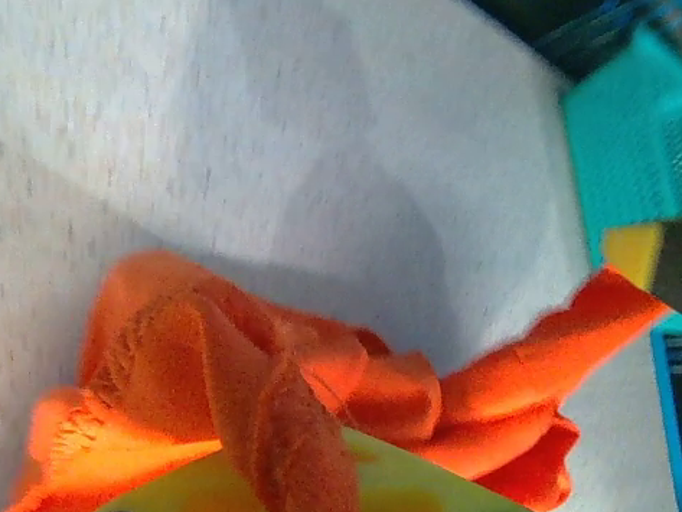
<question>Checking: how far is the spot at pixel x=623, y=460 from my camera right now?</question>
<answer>Roughly 62.9 centimeters.</answer>
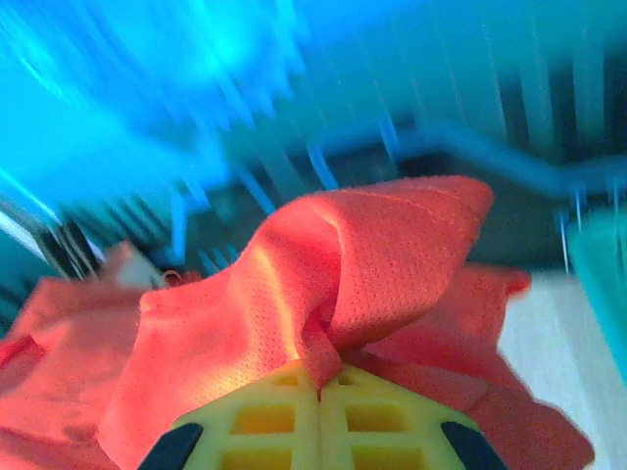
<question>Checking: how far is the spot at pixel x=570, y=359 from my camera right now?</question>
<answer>Roughly 44.6 centimeters.</answer>
